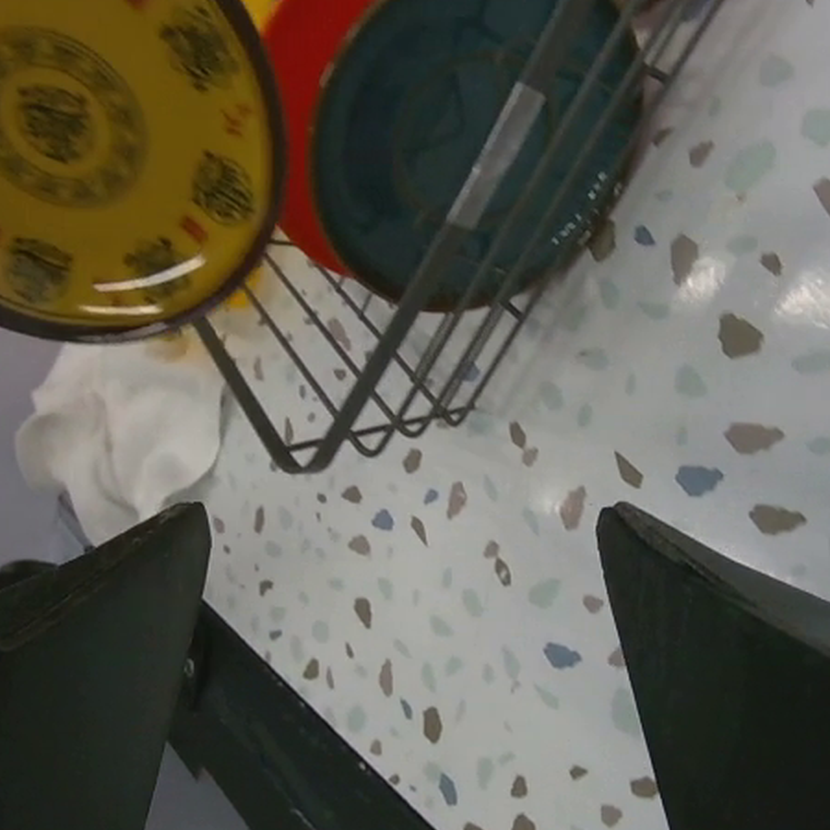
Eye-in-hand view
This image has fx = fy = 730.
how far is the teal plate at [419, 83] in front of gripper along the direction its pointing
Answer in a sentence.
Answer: Measured along the approach axis, the fingertips are short of the teal plate at [419, 83] by 0.179m.
